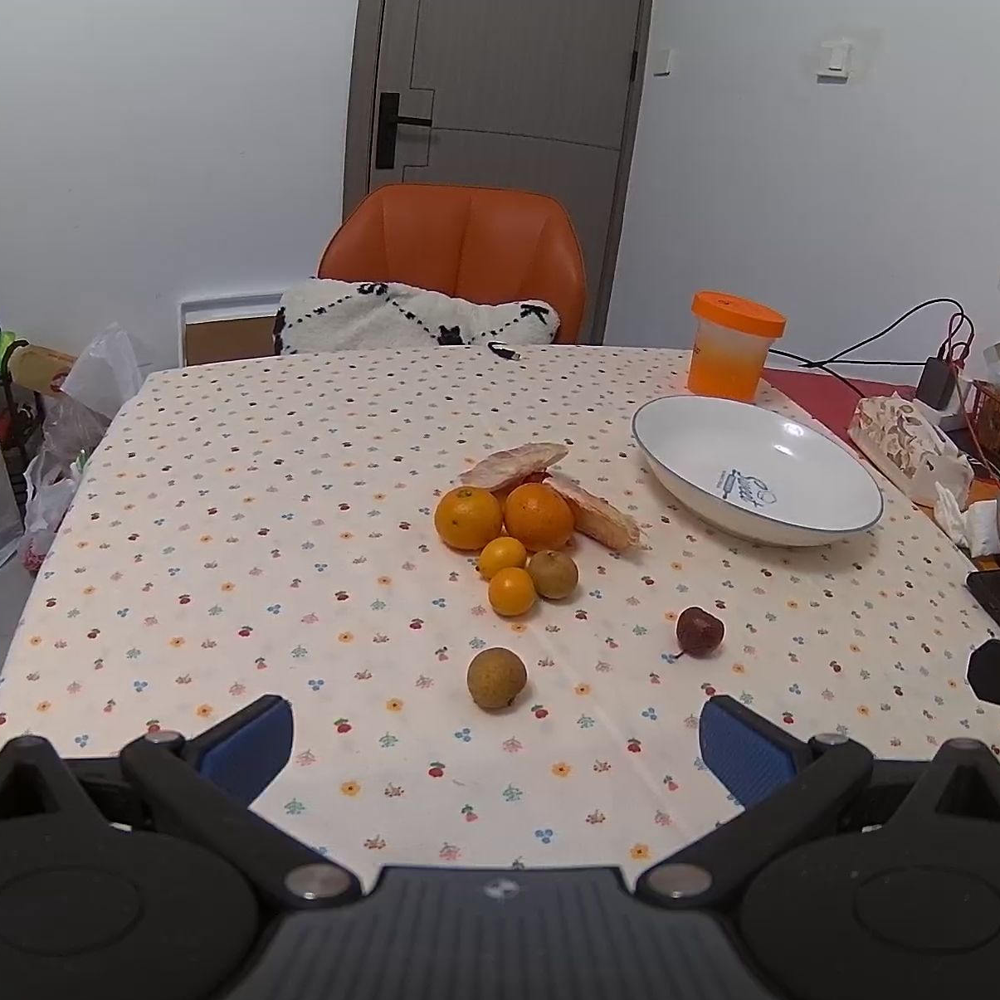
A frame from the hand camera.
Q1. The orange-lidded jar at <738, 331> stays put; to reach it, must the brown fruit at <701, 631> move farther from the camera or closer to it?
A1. farther

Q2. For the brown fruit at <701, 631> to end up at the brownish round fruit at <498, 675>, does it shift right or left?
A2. left

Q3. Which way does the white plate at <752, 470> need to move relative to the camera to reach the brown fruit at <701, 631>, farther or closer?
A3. closer

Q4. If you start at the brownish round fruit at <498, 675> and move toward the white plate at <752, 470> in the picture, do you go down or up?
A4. up

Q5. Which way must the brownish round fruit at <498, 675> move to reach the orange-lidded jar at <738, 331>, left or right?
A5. right

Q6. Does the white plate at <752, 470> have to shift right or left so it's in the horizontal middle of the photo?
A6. left

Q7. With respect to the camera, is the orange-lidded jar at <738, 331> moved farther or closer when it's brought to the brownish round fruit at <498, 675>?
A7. closer

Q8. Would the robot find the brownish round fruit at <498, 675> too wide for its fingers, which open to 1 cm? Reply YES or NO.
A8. YES

